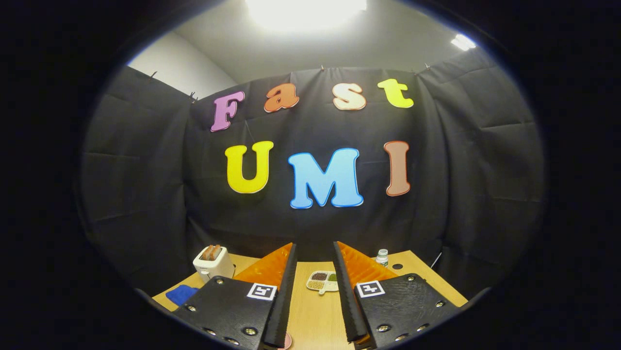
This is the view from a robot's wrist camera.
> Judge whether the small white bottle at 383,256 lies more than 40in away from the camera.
No.
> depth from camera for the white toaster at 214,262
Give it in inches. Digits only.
16.1
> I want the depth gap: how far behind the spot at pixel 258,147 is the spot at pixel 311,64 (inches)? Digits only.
21.9
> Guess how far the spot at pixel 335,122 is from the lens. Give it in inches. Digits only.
25.4
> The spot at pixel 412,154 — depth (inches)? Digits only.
24.7
